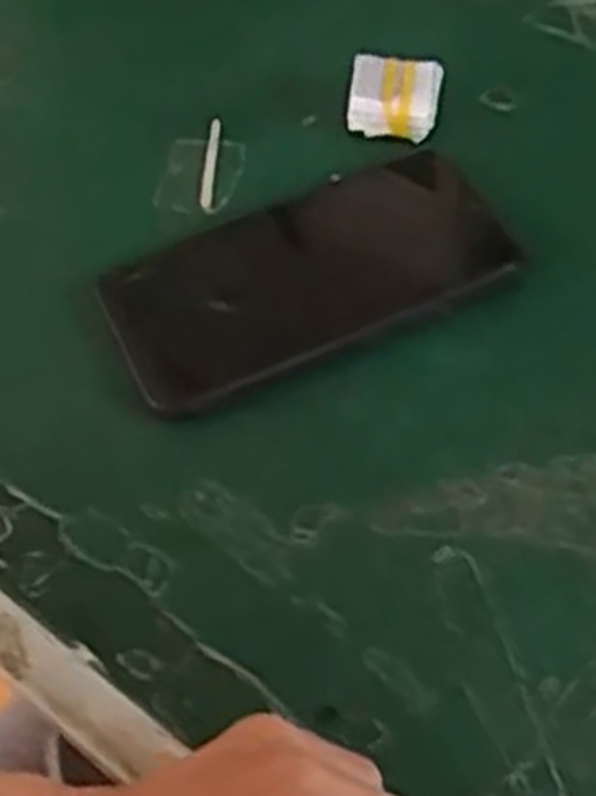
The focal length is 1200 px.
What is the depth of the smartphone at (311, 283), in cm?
47.3
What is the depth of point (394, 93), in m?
0.51
